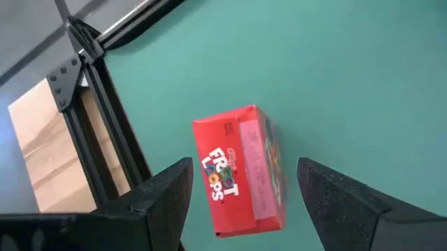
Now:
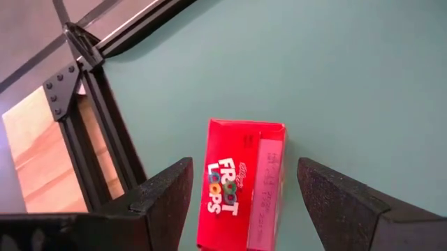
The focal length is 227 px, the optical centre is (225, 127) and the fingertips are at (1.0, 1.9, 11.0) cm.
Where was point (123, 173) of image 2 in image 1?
[126, 163]
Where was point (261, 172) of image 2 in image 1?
[248, 150]
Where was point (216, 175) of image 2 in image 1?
[210, 167]
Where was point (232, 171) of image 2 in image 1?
[223, 158]
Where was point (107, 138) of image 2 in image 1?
[109, 128]
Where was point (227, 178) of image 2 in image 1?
[221, 166]
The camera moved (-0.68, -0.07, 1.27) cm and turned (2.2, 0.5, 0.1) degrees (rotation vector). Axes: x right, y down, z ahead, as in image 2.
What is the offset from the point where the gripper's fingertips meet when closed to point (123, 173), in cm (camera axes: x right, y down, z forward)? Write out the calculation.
In image 1: (126, 163)
Lens distortion: small
Without the rotation = (126, 163) rotated by (-2.2, -0.5, -0.1) degrees = (123, 172)
Parallax in y = 172 - 173 = -1 px, too small to triangulate
Depth by eye ≈ 25.8 cm
Right of the camera = (x - centre x) · depth / focal length = (123 - 225) · 25.8 / 227 = -11.6 cm
Down from the camera = (y - centre y) · depth / focal length = (173 - 127) · 25.8 / 227 = 5.2 cm
Offset = (right, down, depth) - fingertips = (-11.6, 5.2, 25.8) - (1.0, 1.9, 11.0) = (-12.6, 3.3, 14.8) cm
Would closing now pinch that exact spot? no
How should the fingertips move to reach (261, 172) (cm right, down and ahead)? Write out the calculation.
In image 1: (248, 150)
Lens distortion: small
Without the rotation = (248, 150) rotated by (-2.2, -0.5, -0.1) degrees = (246, 159)
Parallax in x = 246 - 261 = -15 px
Pixels from centre = 246 - 225 = 21 px
Depth = (focal length · move right - pixels from centre · move ahead) / parallax = (227 · (-0.68) - 21 · 1.27) / (-15) = (-154.36 - 26.67) / (-15) = -181.03 / (-15) = 12.1 cm
Right of the camera = (x - centre x) · depth / focal length = (261 - 225) · 12.1 / 227 = 1.9 cm
Down from the camera = (y - centre y) · depth / focal length = (172 - 127) · 12.1 / 227 = 2.4 cm
Offset = (right, down, depth) - fingertips = (1.9, 2.4, 12.1) - (1.0, 1.9, 11.0) = (0.9, 0.5, 1.1) cm
Would closing now pinch that exact spot? maybe
